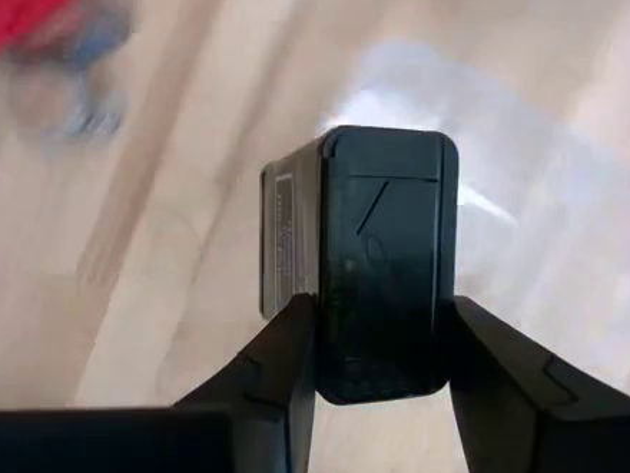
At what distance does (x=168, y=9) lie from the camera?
28.6cm

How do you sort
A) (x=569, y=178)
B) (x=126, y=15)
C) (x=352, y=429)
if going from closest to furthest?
(x=126, y=15), (x=569, y=178), (x=352, y=429)

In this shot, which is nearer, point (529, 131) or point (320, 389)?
point (320, 389)

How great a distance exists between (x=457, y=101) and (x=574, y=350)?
0.204m

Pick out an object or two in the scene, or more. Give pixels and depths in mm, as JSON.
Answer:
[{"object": "small black rectangular spice box", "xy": [372, 268], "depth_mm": 95}]

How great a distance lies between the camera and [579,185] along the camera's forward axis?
0.315 m

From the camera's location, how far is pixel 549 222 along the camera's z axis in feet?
1.046

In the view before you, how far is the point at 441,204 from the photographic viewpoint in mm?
97

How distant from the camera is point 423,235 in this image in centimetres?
9.6

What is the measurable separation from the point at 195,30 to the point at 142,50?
35 millimetres

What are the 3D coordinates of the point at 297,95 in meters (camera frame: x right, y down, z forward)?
(-0.011, -0.090, 0.298)

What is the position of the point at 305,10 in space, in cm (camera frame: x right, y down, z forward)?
(-0.5, -14.0, 28.8)

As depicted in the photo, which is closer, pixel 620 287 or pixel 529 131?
pixel 529 131

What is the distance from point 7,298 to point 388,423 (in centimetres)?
27.5

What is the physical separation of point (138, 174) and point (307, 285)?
0.231 metres

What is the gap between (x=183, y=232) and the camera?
12.27 inches

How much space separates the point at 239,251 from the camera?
12.43 inches

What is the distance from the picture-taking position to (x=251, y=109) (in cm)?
29.8
